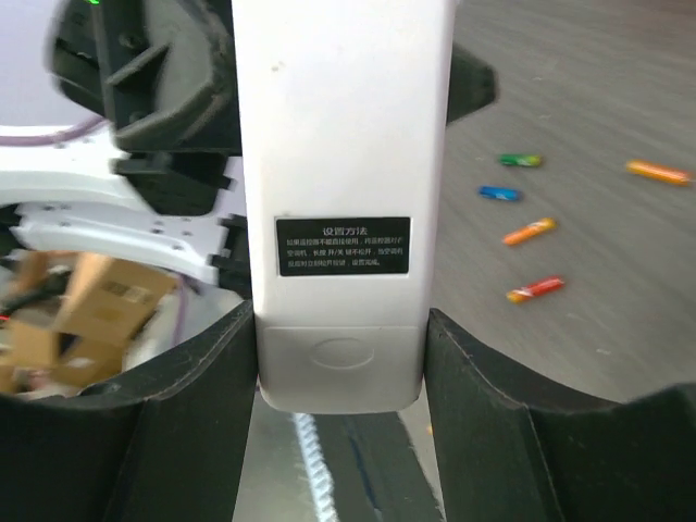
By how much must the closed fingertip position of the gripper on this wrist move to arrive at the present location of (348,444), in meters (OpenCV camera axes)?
(0.002, 0.164, 0.270)

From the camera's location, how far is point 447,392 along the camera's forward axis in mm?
105

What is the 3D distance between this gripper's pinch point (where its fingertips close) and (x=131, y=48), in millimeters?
128

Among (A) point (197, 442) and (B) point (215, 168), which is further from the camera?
(B) point (215, 168)

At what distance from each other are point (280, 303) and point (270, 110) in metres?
0.05

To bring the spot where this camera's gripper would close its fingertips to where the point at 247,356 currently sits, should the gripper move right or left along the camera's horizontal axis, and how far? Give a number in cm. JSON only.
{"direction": "left", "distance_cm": 2.6}

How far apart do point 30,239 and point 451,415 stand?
0.46 m

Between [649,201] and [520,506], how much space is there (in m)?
0.33

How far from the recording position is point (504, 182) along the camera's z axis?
0.42 meters

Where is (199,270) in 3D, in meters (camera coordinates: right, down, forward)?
(-0.158, 0.010, 0.447)

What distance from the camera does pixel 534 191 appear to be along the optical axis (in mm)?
388

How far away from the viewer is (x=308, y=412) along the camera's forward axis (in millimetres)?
132

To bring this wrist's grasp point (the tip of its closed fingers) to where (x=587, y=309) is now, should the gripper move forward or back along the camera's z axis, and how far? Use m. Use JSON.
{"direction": "forward", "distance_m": 0.167}

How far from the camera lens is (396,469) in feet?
1.22

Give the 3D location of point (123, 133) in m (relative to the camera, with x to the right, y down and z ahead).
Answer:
(-0.085, -0.048, 0.159)

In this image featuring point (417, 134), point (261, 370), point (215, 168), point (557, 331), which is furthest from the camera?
point (557, 331)

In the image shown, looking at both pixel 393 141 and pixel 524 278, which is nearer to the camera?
pixel 393 141

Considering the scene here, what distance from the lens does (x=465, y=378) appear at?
8.9cm

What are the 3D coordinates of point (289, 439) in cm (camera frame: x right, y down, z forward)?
(-6.8, 20.3, 48.0)

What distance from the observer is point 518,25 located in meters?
0.49

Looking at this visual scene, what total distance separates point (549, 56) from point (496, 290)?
260 mm

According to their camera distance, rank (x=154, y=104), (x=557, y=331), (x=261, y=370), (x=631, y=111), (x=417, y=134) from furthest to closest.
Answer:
(x=631, y=111)
(x=557, y=331)
(x=154, y=104)
(x=261, y=370)
(x=417, y=134)

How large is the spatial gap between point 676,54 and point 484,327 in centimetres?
27.3

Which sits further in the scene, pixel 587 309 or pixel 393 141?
pixel 587 309

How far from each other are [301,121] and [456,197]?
37.5 cm

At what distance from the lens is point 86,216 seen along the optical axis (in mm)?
406

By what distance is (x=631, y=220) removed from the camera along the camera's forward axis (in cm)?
31.9
